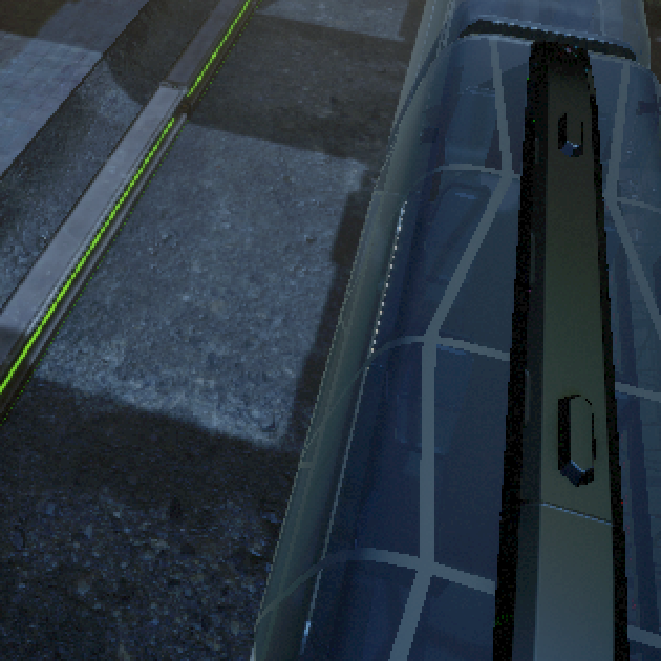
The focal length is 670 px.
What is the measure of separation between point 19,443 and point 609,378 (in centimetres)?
861

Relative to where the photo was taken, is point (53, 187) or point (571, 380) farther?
point (53, 187)

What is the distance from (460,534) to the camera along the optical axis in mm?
5847

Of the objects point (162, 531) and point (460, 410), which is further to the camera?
point (162, 531)

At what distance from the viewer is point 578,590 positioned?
11.9 feet

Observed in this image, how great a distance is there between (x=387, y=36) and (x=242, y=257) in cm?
865

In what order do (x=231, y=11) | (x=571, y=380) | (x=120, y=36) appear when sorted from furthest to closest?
(x=231, y=11)
(x=120, y=36)
(x=571, y=380)

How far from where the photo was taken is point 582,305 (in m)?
4.61

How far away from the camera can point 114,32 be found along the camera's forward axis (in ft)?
47.0

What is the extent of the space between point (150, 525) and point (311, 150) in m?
8.40

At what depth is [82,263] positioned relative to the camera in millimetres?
11689

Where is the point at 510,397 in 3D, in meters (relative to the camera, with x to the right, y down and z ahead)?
(1.09, 0.37, 4.41)

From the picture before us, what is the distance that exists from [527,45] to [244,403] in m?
6.68

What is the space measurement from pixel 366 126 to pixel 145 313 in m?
6.89

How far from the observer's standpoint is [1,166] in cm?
1158

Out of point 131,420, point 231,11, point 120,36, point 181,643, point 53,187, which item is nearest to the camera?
point 181,643

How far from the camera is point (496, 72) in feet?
21.4

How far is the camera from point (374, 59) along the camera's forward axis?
1655 centimetres

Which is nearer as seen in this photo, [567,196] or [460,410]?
[567,196]

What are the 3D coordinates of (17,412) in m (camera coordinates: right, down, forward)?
(-4.85, 1.22, 10.27)

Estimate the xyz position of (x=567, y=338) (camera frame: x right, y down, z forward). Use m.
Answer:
(1.46, 0.01, 4.44)

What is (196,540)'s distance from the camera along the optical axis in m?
9.65

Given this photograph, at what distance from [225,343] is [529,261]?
24.0ft
